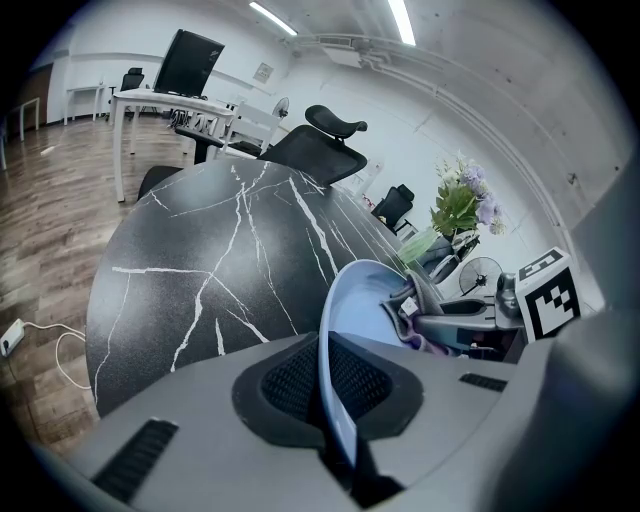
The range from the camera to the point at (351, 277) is 15.4 cm.
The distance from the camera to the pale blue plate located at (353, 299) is 15.5 cm.
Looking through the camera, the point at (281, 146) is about 70.8 cm away.
